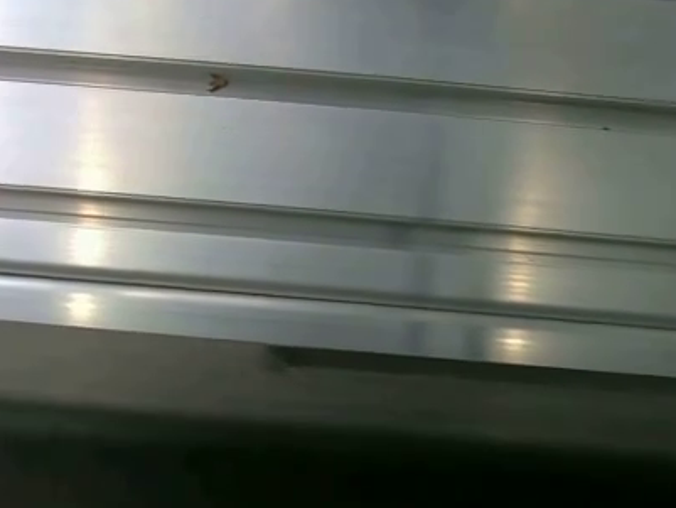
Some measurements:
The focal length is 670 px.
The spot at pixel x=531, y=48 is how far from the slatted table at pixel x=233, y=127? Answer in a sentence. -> The slatted table at pixel x=233, y=127 and the spot at pixel x=531, y=48 are 90 mm apart.
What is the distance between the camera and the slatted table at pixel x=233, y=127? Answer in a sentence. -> From the look of it, the slatted table at pixel x=233, y=127 is 201 mm from the camera.
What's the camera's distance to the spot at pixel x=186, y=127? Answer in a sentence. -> In this image, the depth of the spot at pixel x=186, y=127 is roughly 199 mm.
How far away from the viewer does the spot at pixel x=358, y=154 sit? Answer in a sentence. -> The camera is separated from the spot at pixel x=358, y=154 by 204 mm.
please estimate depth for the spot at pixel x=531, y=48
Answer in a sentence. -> Measured from the camera, the spot at pixel x=531, y=48 is 209 mm away.
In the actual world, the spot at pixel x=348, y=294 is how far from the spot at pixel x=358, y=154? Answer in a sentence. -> The vector from the spot at pixel x=348, y=294 to the spot at pixel x=358, y=154 has a length of 42 mm.
